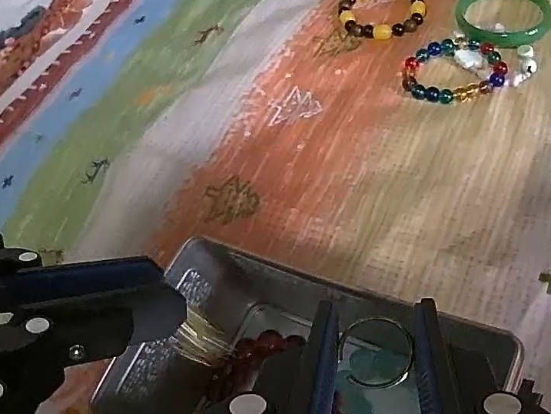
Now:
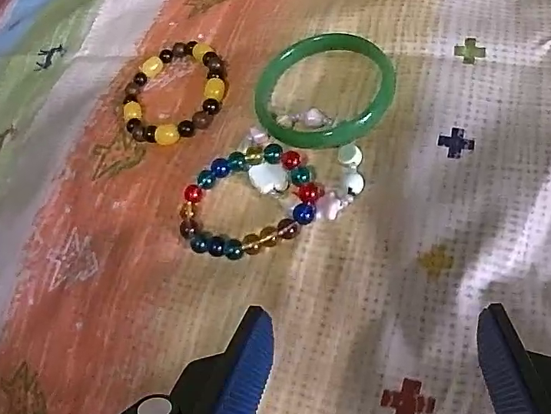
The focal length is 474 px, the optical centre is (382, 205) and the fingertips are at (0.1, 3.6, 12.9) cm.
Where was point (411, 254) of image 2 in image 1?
out of view
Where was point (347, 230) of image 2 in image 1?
[526, 94]
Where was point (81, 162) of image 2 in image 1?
[299, 47]
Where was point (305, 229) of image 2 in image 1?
[496, 90]
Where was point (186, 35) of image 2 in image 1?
out of view
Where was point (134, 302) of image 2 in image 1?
[359, 128]
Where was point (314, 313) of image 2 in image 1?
[506, 137]
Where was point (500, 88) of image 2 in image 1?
out of view
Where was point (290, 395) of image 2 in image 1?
[490, 182]
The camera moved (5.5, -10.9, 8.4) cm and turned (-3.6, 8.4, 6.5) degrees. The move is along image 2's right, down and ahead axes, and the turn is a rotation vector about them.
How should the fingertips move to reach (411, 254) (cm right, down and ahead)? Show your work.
Same point in image 1: out of view, so can't triangulate
Depth by eye ≈ 19.6 cm
Right of the camera = (x − centre x) × depth ÷ focal length = (411 − 382) × 19.6 ÷ 474 = 1.2 cm
Down from the camera = (y − centre y) × depth ÷ focal length = (254 − 205) × 19.6 ÷ 474 = 2.0 cm
Offset = (right, down, depth) − fingertips = (1.2, 2.0, 19.6) − (0.1, 3.6, 12.9) = (1.1, -1.6, 6.7) cm
Is that point where the fingertips would close? no
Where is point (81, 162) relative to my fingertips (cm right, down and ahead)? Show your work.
Same point in image 1: (299, 47)
Lens distortion: significant, but it mostly cancels in the depth
With the camera's turn undone = (299, 47) rotated by (3.6, -8.4, -6.5) degrees = (202, 21)
Disparity in y = 21 − 162 = -141 px
Pixels from centre = 21 − 205 = -184 px
Depth = (focal length × move down − pixels from centre × move ahead) ÷ disparity = (474 × (-10.9) − (-184) × 8.4) ÷ (-141) = (-5166.6 − (-1545.6)) ÷ (-141) = -3621 ÷ (-141) = 25.7 cm
Right of the camera ≈ -19.2 cm
Down from the camera ≈ -2.7 cm
Offset = (right, down, depth) − fingertips = (-19.2, -2.7, 25.7) − (0.1, 3.6, 12.9) = (-19.3, -6.3, 12.8) cm
Is that point where the fingertips would close? no
